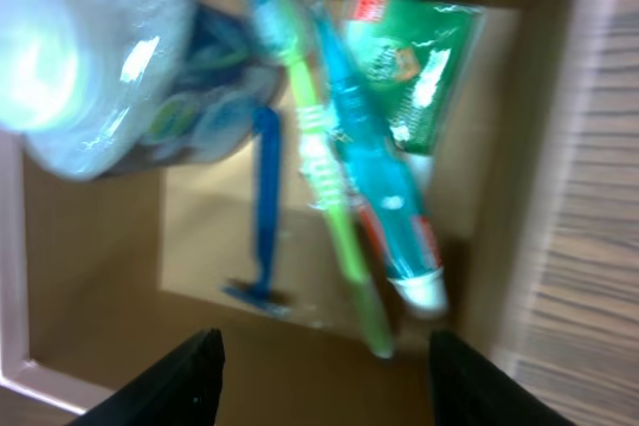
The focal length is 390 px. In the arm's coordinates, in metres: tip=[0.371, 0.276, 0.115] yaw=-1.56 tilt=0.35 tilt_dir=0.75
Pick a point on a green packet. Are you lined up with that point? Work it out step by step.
Green packet: pixel (410, 36)
Where the gripper would land: (365, 252)
Error right in the picture ≈ 0.017 m
Error up in the picture ≈ 0.095 m
Picture right, in the arm's axes = (cos(yaw), sin(yaw)) = (cos(-1.56), sin(-1.56)) = (0.011, -1.000)
Picture up, in the arm's axes = (-sin(yaw), cos(yaw)) = (1.000, 0.011)
Move = error right * picture right + error up * picture up = 0.017 * (0.011, -1.000) + 0.095 * (1.000, 0.011) = (0.095, -0.016) m
New position = tip + move = (0.371, 0.276) + (0.095, -0.016) = (0.466, 0.260) m
Length of the move = sqrt(0.095^2 + (-0.016)^2) = 0.096 m
Lined up (within 0.02 m)? 0.096 >= 0.02, so no
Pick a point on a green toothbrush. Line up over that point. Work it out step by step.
Green toothbrush: pixel (278, 24)
Where the gripper would land: (365, 252)
Error right in the picture ≈ -0.034 m
Error up in the picture ≈ 0.097 m
Picture right, in the arm's axes = (cos(yaw), sin(yaw)) = (cos(-1.56), sin(-1.56)) = (0.011, -1.000)
Picture up, in the arm's axes = (-sin(yaw), cos(yaw)) = (1.000, 0.011)
Move = error right * picture right + error up * picture up = -0.034 * (0.011, -1.000) + 0.097 * (1.000, 0.011) = (0.097, 0.035) m
New position = tip + move = (0.371, 0.276) + (0.097, 0.035) = (0.468, 0.311) m
Length of the move = sqrt(0.097^2 + 0.035^2) = 0.103 m
Lined up before moving (within 0.02 m)? 0.103 >= 0.02, so no
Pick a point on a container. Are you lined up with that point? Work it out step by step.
Container: pixel (115, 252)
Where the gripper would land: (365, 252)
Error right in the picture ≈ -0.133 m
Error up in the picture ≈ -0.008 m
Picture right, in the arm's axes = (cos(yaw), sin(yaw)) = (cos(-1.56), sin(-1.56)) = (0.011, -1.000)
Picture up, in the arm's axes = (-sin(yaw), cos(yaw)) = (1.000, 0.011)
Move = error right * picture right + error up * picture up = -0.133 * (0.011, -1.000) + (-0.008) * (1.000, 0.011) = (-0.009, 0.133) m
New position = tip + move = (0.371, 0.276) + (-0.009, 0.133) = (0.362, 0.409) m
Length of the move = sqrt((-0.009)^2 + 0.133^2) = 0.133 m
Lined up (within 0.02 m)? 0.133 >= 0.02, so no
